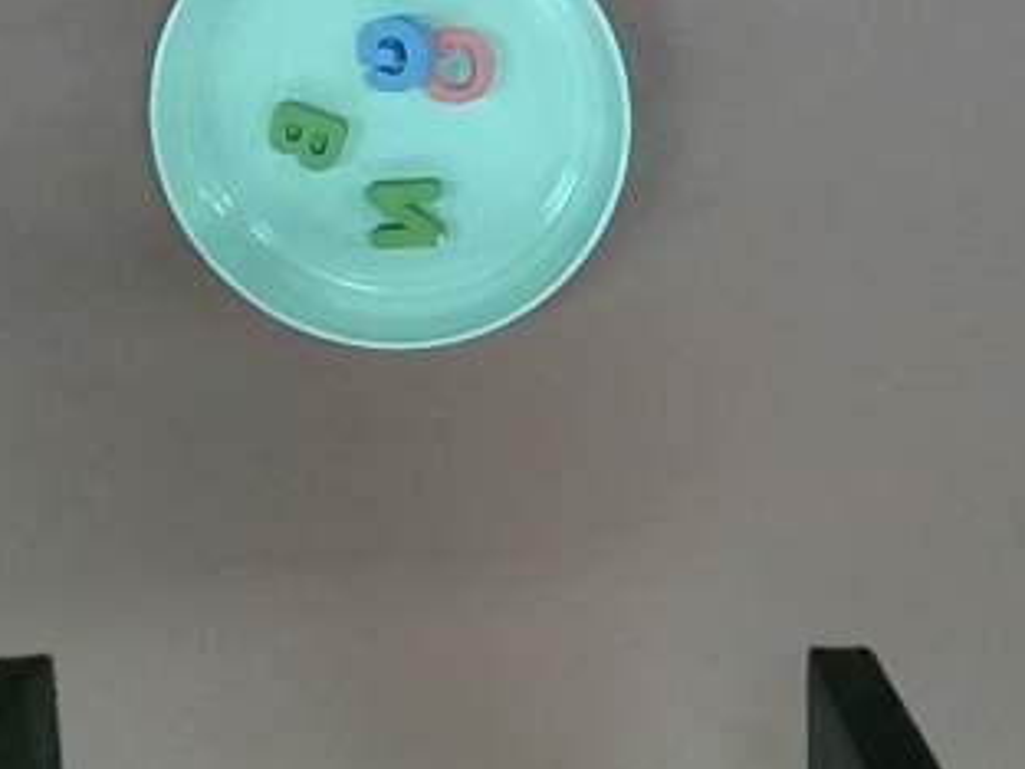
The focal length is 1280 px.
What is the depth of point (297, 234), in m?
0.559
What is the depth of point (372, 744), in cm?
65.1
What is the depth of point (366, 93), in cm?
54.3
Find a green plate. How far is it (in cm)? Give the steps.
Pixel: (389, 83)
Edges: (152, 115), (629, 115)
Span in pixels = 629 - 152 = 477 px
Actual span ≈ 19.6 cm
Distance from the camera = focal length × actual span / span in pixels = 1280 × 19.6 / 477 = 52.6 cm
